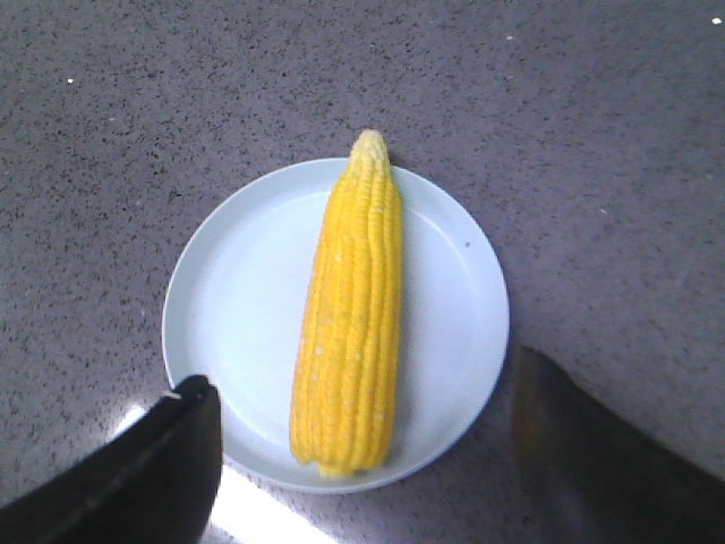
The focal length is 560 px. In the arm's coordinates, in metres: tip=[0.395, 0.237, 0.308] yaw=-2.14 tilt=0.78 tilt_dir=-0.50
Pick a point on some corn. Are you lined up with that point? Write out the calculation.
Corn: pixel (346, 371)
Going straight down, the gripper lands at: (399, 465)
Error right in the picture ≈ -0.022 m
Error up in the picture ≈ 0.040 m
Picture right, in the arm's axes = (cos(yaw), sin(yaw)) = (cos(-2.14), sin(-2.14)) = (-0.539, -0.842)
Picture up, in the arm's axes = (-sin(yaw), cos(yaw)) = (0.842, -0.539)
Move = error right * picture right + error up * picture up = -0.022 * (-0.539, -0.842) + 0.040 * (0.842, -0.539) = (0.046, -0.003) m
Goal = tip + move = (0.395, 0.237) + (0.046, -0.003) = (0.441, 0.234) m
Length of the move = sqrt(0.046^2 + (-0.003)^2) = 0.046 m
Lined up (within 0.02 m)? 0.046 >= 0.02, so no
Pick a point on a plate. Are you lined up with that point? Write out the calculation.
Plate: pixel (238, 286)
Going straight down, the gripper lands at: (399, 465)
Error right in the picture ≈ -0.089 m
Error up in the picture ≈ 0.100 m
Picture right, in the arm's axes = (cos(yaw), sin(yaw)) = (cos(-2.14), sin(-2.14)) = (-0.539, -0.842)
Picture up, in the arm's axes = (-sin(yaw), cos(yaw)) = (0.842, -0.539)
Move = error right * picture right + error up * picture up = -0.089 * (-0.539, -0.842) + 0.100 * (0.842, -0.539) = (0.132, 0.021) m
Goal = tip + move = (0.395, 0.237) + (0.132, 0.021) = (0.527, 0.258) m
Length of the move = sqrt(0.132^2 + 0.021^2) = 0.134 m
Lined up (within 0.02 m)? 0.134 >= 0.02, so no
